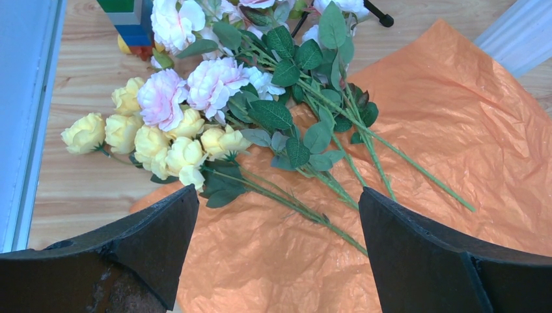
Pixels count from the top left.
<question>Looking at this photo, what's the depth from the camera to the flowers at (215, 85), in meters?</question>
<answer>It's about 0.30m away.</answer>
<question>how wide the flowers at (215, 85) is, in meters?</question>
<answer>About 0.05m across.</answer>
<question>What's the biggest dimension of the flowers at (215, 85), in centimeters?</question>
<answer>Estimated 7cm.</answer>
